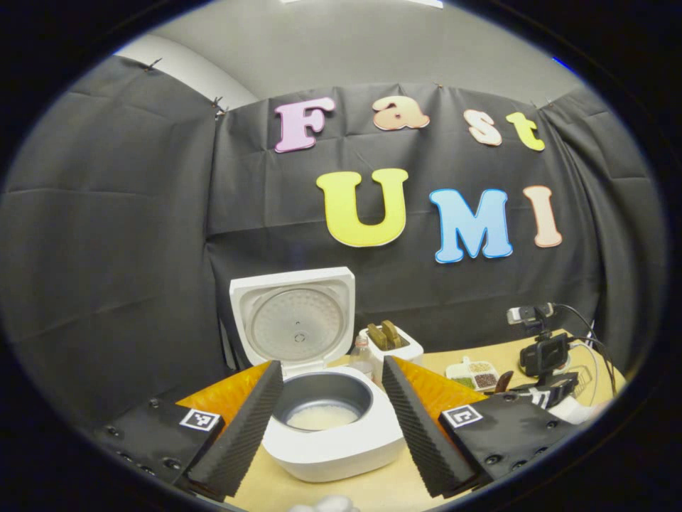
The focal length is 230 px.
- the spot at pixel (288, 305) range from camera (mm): 442
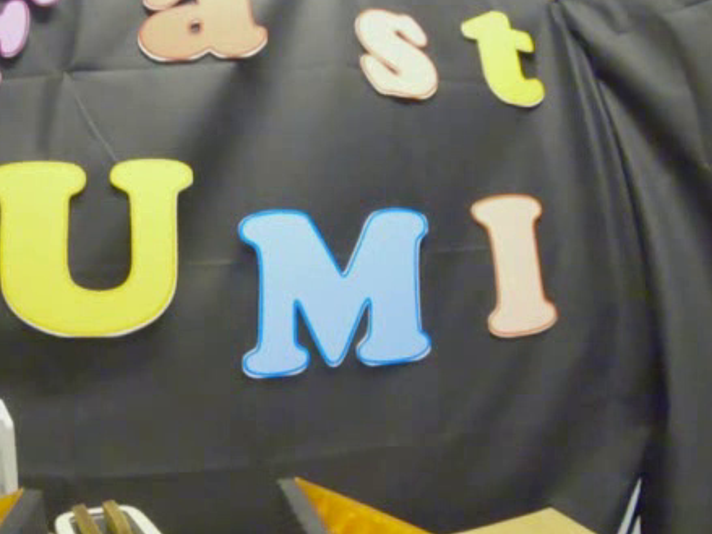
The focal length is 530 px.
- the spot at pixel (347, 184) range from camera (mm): 1007
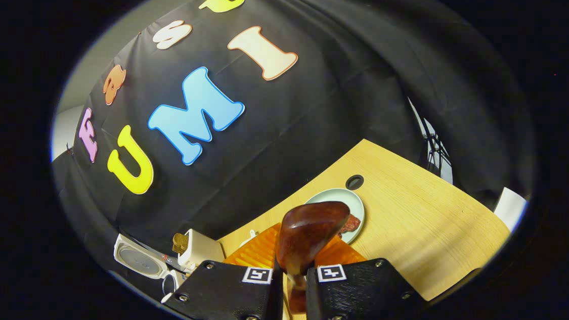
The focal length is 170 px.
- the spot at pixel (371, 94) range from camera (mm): 521
